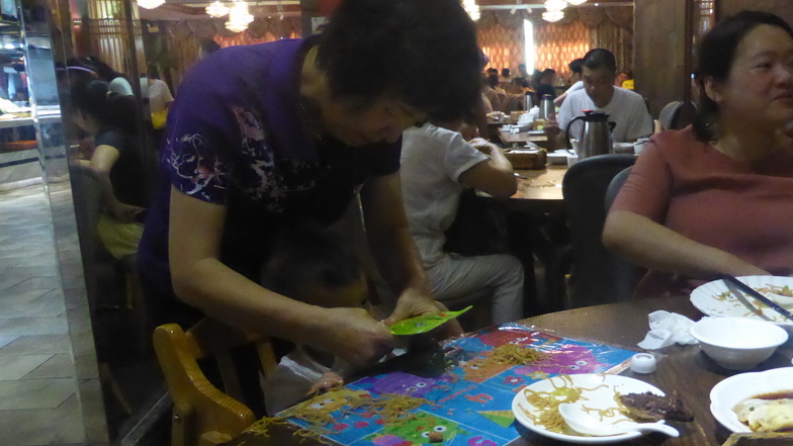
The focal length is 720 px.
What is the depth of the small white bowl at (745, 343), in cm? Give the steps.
Edge pixels: (690, 331), (788, 338)
True span: about 17.5 cm
Apparent span = sqrt((788 - 690)^2 + (338 - 331)^2) = 98 px
Depth = focal length * true span / apparent span = 720 * 17.5 / 98 = 128.6 cm
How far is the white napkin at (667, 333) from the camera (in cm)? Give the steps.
Edge pixels: (638, 343), (697, 343)
True span: about 11.6 cm
Apparent span = 697 - 638 = 59 px
Depth = focal length * true span / apparent span = 720 * 11.6 / 59 = 141.6 cm
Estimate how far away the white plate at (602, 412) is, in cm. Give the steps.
Edge pixels: (514, 418), (664, 419)
True span: about 23.6 cm
Apparent span = sqrt((664 - 514)^2 + (419 - 418)^2) = 150 px
Depth = focal length * true span / apparent span = 720 * 23.6 / 150 = 113.3 cm
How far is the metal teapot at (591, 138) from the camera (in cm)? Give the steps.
Edge pixels: (591, 110), (591, 157)
True span: about 24.8 cm
Apparent span = 157 - 110 = 47 px
Depth = focal length * true span / apparent span = 720 * 24.8 / 47 = 379.9 cm
